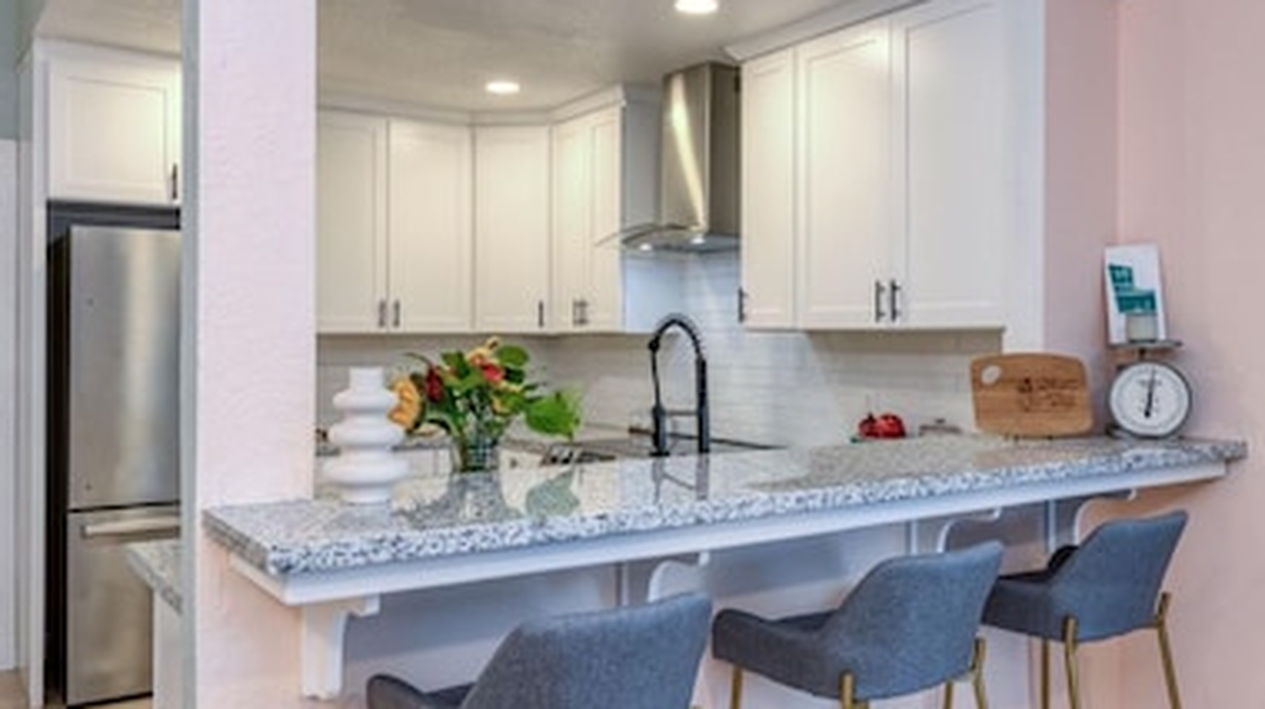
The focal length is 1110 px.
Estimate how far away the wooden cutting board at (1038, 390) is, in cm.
273.4
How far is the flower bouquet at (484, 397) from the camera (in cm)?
209.8
